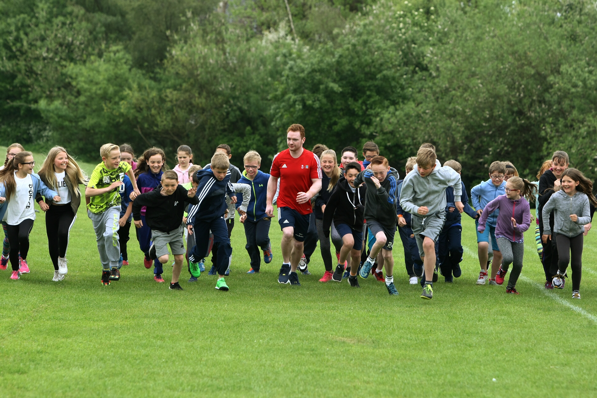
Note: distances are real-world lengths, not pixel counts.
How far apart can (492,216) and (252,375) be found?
9.83 metres

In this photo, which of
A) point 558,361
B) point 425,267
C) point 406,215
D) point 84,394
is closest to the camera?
point 84,394

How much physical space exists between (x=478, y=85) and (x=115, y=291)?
47.2 m

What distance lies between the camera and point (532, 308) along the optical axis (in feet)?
52.6

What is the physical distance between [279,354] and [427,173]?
5839 mm

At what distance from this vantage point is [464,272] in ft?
74.6

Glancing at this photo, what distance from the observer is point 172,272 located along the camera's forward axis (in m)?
18.0

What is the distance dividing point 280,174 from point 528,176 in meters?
46.5

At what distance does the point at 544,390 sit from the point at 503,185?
34.7 ft

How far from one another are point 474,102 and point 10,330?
51.9 meters

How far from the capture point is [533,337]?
43.1 ft

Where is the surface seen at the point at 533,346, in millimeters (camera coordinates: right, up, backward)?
(2271, -1425, -12430)

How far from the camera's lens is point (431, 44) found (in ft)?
258

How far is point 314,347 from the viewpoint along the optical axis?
12172mm

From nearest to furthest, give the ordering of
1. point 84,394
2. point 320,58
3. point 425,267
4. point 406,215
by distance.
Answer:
point 84,394
point 425,267
point 406,215
point 320,58

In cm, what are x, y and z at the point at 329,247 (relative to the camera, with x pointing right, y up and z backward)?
(48, -77, -2036)

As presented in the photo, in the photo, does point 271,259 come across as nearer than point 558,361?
No

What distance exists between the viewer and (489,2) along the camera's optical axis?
79.0 m

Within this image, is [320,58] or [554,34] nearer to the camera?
[554,34]

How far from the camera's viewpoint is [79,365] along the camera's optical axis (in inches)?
428

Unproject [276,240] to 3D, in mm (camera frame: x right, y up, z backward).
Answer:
(-561, -1042, -32312)

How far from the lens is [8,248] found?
20.8m

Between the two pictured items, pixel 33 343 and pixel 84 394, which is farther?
pixel 33 343
